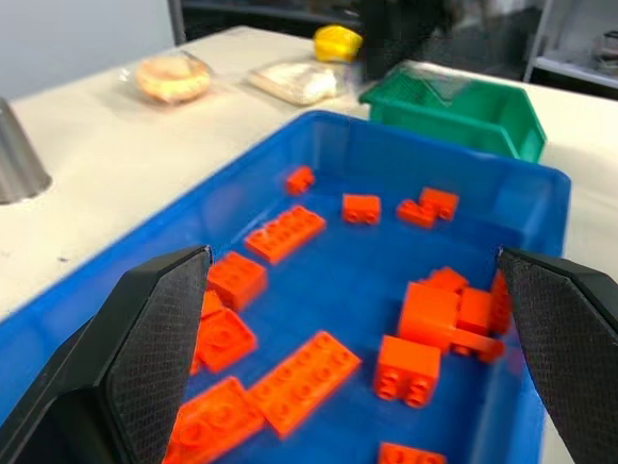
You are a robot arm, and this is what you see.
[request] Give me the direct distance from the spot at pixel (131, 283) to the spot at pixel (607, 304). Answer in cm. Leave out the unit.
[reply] 8.1
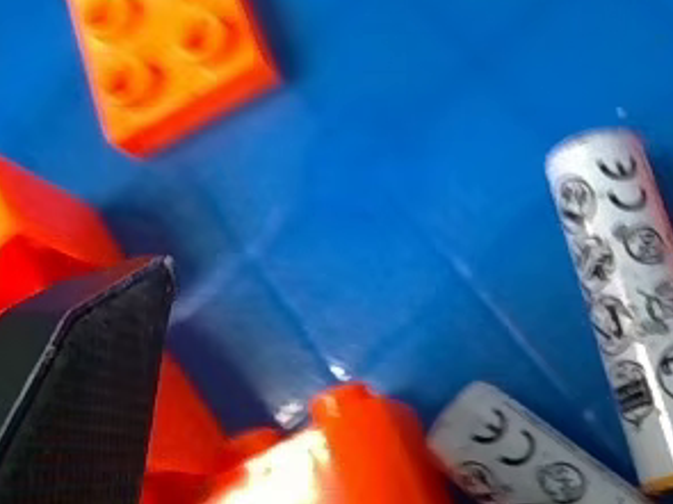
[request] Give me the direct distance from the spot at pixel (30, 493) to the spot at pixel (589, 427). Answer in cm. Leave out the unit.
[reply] 8.4
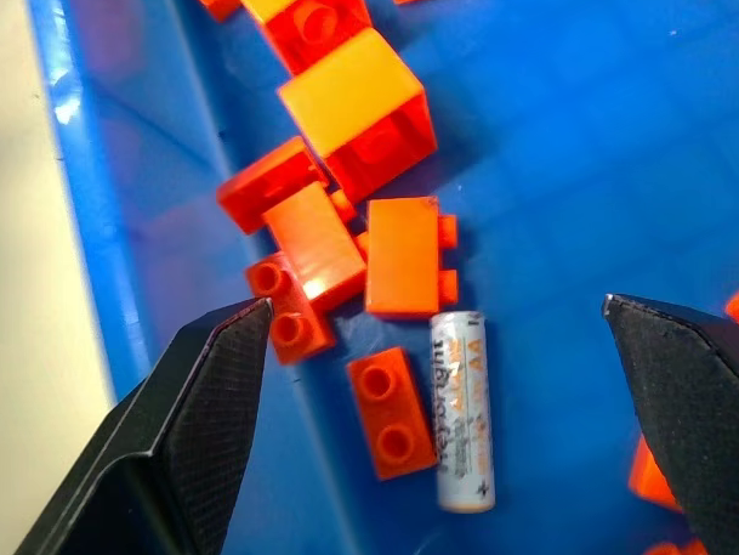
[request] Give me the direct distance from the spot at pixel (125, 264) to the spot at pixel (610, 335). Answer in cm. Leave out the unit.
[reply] 12.1
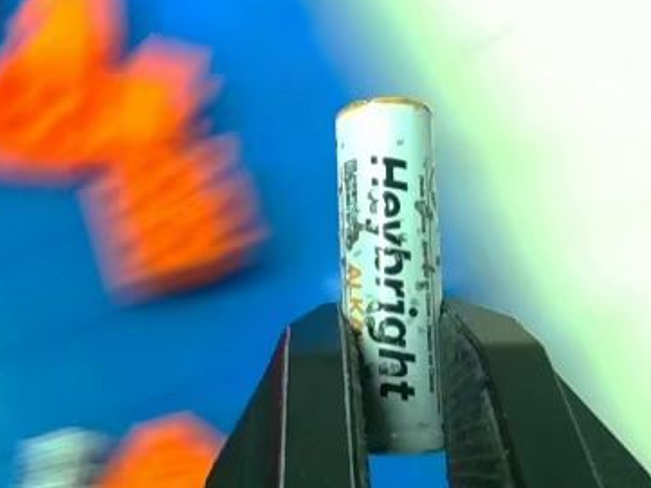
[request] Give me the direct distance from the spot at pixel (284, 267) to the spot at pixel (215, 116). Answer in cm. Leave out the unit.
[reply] 4.6
